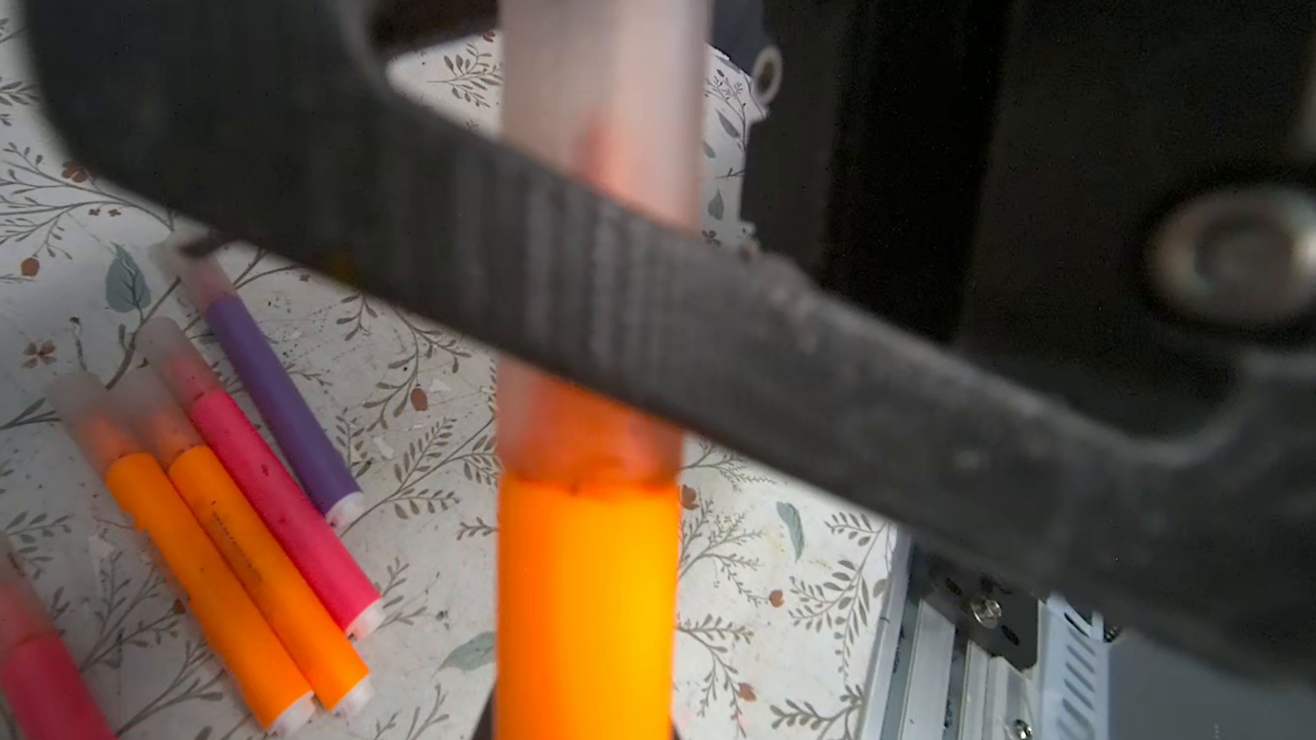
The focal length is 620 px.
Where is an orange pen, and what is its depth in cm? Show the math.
Pixel: (237, 633)
Endpoints: (65, 375), (299, 726)
Size in pixels = sqrt((299 - 65)^2 + (726 - 375)^2) = 422 px
True size ≈ 13.5 cm
Depth = focal length * true size / size in pixels = 620 * 13.5 / 422 = 19.8 cm
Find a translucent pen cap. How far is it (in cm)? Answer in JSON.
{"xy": [164, 344], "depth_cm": 22.8}
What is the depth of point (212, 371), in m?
0.238
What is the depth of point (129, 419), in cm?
21.0
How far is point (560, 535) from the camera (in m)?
0.049
